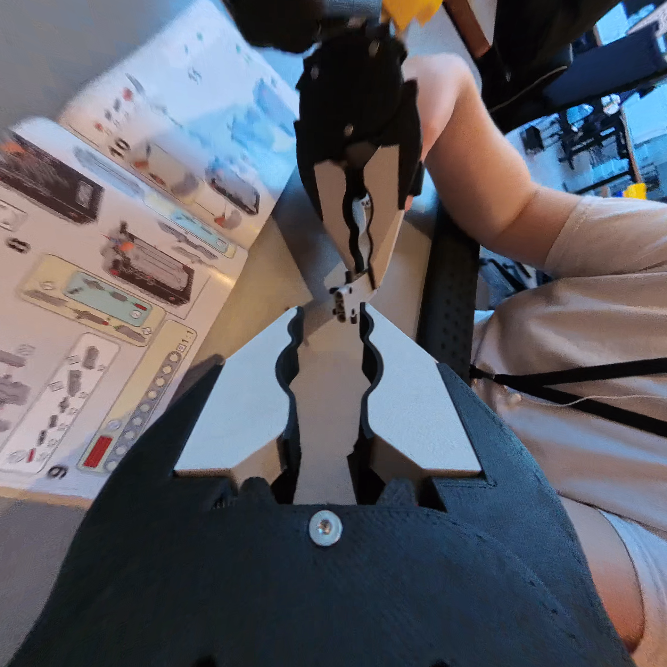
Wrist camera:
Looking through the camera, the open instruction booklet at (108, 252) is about 155 mm away.
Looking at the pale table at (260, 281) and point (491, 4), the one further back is point (491, 4).
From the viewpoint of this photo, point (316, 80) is 187 mm away.
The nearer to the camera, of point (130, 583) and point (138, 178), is point (130, 583).
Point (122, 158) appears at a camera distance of 176 mm.
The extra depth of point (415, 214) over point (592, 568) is 156 mm.
